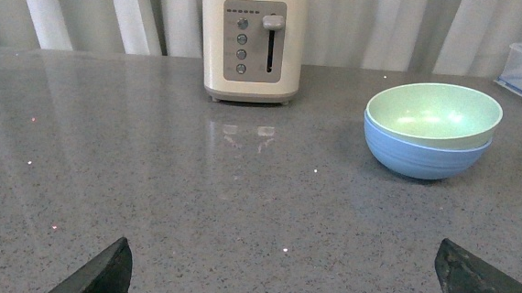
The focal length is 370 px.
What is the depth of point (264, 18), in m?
0.491
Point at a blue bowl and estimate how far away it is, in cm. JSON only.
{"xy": [414, 160], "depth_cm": 37.9}
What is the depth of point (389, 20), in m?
0.715
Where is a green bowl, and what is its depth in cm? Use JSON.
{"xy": [446, 116], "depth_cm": 44.3}
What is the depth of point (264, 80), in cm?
54.9
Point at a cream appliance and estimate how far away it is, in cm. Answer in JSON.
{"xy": [255, 5], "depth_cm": 49.1}
